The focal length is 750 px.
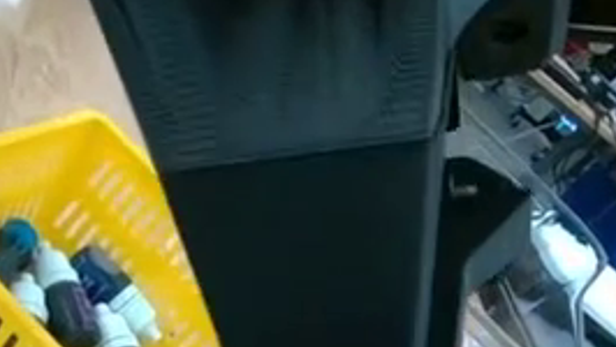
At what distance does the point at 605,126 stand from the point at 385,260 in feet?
9.06

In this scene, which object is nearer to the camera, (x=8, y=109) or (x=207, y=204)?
(x=207, y=204)

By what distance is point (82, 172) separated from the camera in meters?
0.31

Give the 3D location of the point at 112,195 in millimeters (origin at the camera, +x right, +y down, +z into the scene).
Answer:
(-83, 9, 311)

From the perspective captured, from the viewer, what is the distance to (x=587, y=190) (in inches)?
119.61

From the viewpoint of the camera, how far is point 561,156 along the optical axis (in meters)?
3.03

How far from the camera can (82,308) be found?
27.6 cm

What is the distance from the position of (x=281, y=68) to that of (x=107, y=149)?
0.26 metres

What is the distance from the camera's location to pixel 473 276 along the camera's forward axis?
0.14 meters

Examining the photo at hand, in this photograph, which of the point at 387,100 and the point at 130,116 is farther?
the point at 130,116

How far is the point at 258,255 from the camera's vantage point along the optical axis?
7.1 centimetres

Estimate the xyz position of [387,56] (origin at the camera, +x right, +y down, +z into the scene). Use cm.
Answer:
(0.7, -1.0, 6.7)

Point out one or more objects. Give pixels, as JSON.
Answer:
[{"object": "yellow basket", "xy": [56, 331]}]

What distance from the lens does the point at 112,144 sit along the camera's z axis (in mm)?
310

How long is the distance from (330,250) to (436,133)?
0.047 ft

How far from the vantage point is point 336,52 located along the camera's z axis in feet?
0.22

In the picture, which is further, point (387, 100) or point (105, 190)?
point (105, 190)
